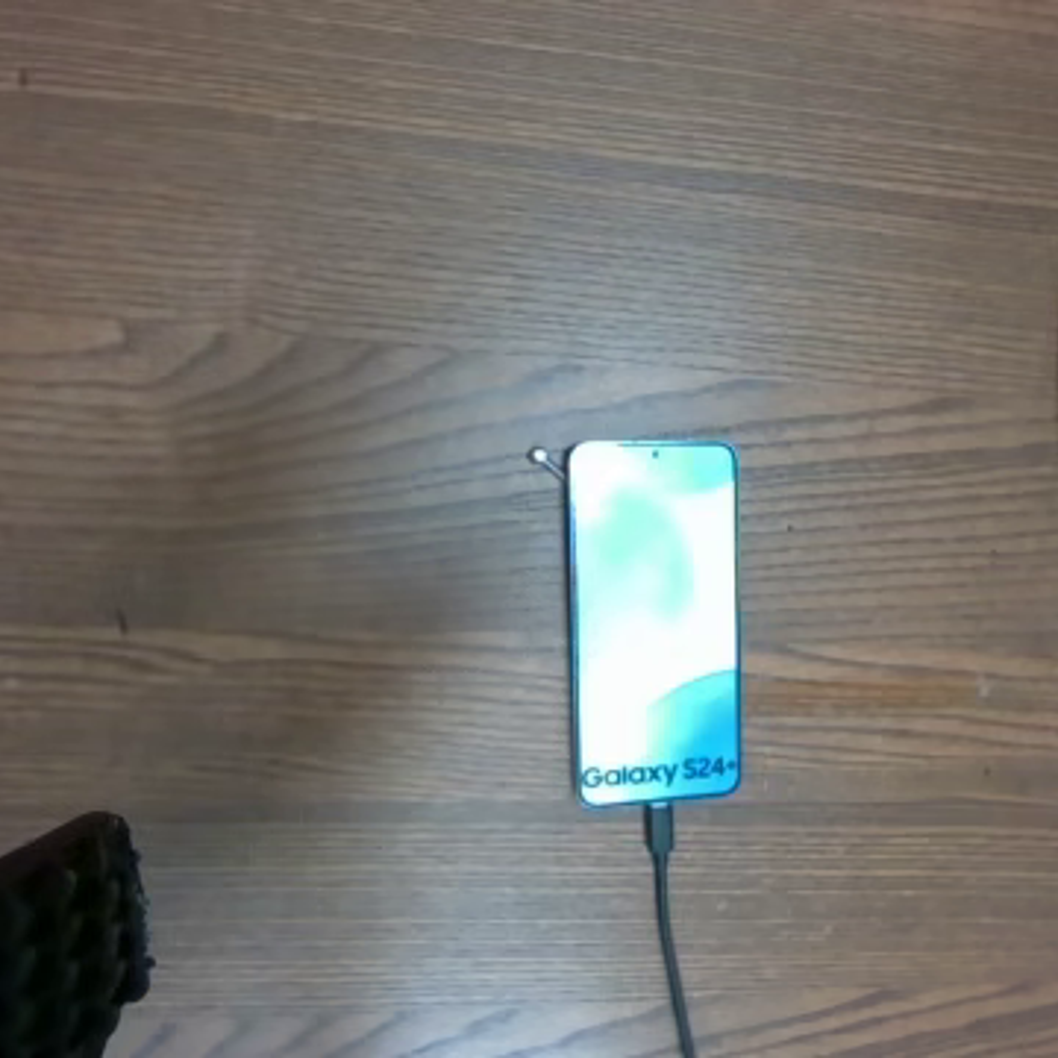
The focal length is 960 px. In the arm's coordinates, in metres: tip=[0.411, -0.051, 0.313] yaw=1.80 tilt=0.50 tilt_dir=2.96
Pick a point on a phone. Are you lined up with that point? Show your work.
Phone: pixel (648, 486)
Spot straight below the gripper: (435, 608)
Error right in the picture ≈ 0.089 m
Error up in the picture ≈ 0.054 m
Picture right, in the arm's axes = (cos(yaw), sin(yaw)) = (cos(1.80), sin(1.80)) = (-0.227, 0.974)
Picture up, in the arm's axes = (-sin(yaw), cos(yaw)) = (-0.974, -0.227)
Move = error right × picture right + error up × picture up = 0.089 × (-0.227, 0.974) + 0.054 × (-0.974, -0.227) = (-0.073, 0.074) m
Target = tip + move = (0.411, -0.051) + (-0.073, 0.074) = (0.338, 0.023) m
Length of the move = √((-0.073)² + 0.074²) = 0.104 m
Lined up (within 0.02 m)? 0.104 ≥ 0.02, so no
